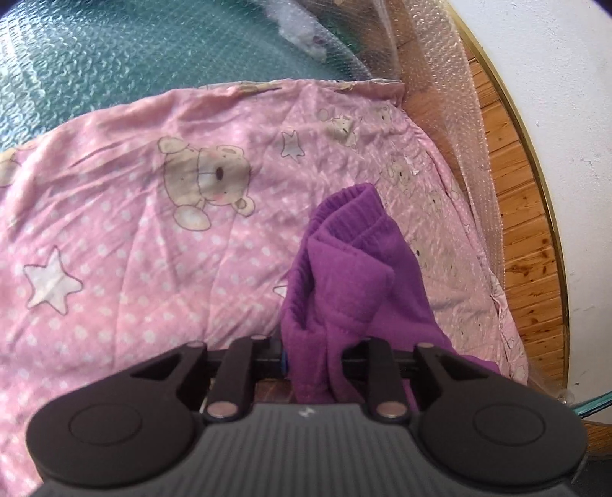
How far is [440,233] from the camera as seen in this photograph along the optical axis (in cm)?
44.0

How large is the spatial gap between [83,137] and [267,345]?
0.435ft

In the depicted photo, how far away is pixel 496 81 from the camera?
0.37 metres

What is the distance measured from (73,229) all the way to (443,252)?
45.5 centimetres

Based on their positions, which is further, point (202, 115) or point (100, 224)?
point (202, 115)

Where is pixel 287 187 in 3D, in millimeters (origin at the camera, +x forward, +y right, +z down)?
(199, -15, -52)

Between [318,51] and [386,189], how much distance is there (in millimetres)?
242

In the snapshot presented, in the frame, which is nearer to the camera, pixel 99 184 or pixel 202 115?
pixel 99 184

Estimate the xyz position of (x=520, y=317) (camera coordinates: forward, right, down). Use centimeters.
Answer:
(67.5, 64.0, 17.4)

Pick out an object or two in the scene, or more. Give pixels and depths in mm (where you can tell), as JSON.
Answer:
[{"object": "white wall", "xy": [565, 114]}, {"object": "pink bedsheet", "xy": [145, 237], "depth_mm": 118}, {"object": "wooden panel", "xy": [531, 244], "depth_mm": 539}, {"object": "purple garment", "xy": [344, 275]}]

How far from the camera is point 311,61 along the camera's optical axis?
1.095 feet

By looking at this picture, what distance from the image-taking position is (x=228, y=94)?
7.13 inches

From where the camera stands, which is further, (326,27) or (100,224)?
(326,27)

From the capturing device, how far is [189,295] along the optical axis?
127mm

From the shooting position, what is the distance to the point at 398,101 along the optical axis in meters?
0.47

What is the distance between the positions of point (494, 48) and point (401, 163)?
1.090ft

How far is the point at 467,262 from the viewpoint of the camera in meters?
0.53

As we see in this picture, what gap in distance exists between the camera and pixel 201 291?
134mm
